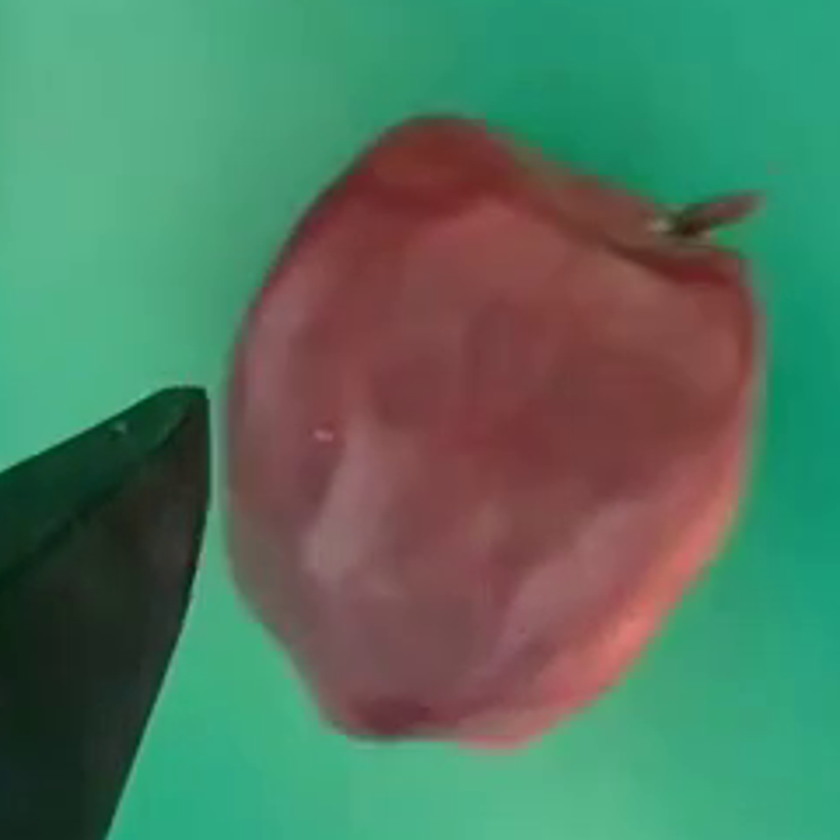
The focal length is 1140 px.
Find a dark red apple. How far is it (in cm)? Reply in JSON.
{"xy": [495, 428], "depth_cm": 12.4}
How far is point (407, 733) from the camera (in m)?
0.137
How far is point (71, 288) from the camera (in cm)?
18.3
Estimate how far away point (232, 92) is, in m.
0.181
